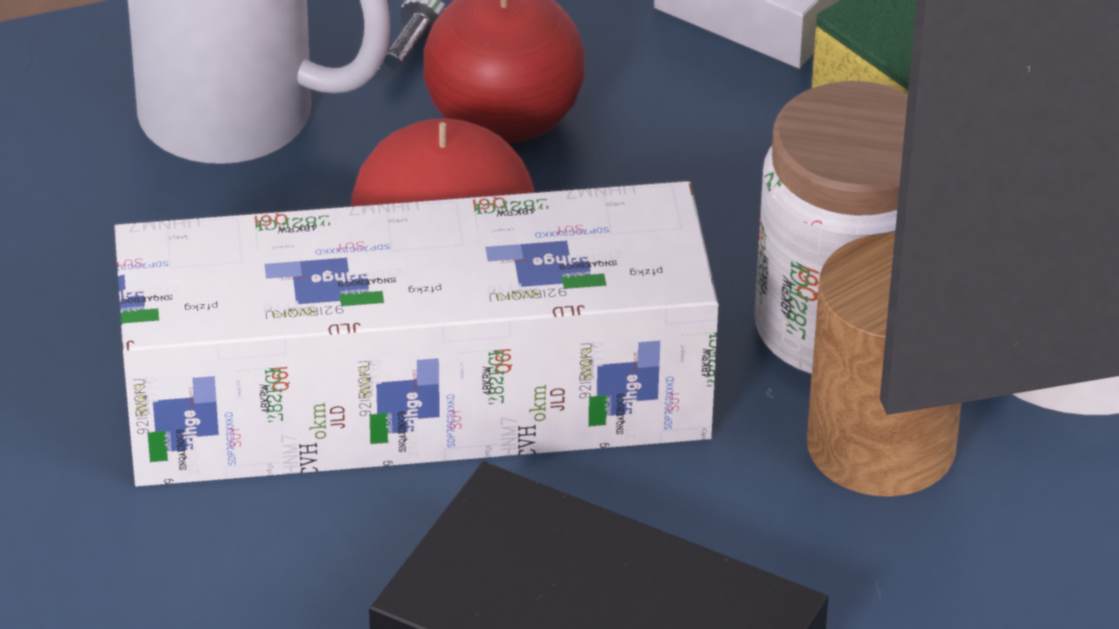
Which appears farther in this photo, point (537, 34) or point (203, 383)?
point (537, 34)

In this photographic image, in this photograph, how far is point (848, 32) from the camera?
61.77 inches

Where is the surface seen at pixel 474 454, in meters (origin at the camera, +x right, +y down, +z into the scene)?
(-0.031, 0.051, 1.450)

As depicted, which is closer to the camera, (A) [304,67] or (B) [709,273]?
(B) [709,273]

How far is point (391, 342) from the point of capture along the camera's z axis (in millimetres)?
1406

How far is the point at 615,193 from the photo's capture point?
1.45m

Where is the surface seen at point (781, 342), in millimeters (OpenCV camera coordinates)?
(82, 11, 1478)

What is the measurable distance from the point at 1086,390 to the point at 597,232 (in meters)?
0.19

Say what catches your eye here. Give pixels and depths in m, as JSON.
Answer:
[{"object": "bolt", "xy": [413, 28], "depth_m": 1.611}]

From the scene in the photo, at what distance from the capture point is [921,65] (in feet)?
4.06

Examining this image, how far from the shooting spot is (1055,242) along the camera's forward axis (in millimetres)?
1305

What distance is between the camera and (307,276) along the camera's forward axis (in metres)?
1.42

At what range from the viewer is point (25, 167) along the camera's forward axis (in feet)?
5.14

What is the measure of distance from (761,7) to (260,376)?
1.010 feet

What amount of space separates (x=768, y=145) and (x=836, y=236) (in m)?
0.16

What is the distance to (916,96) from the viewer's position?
4.087ft

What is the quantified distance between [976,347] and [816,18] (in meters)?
0.31

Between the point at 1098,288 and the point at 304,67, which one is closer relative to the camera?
the point at 1098,288
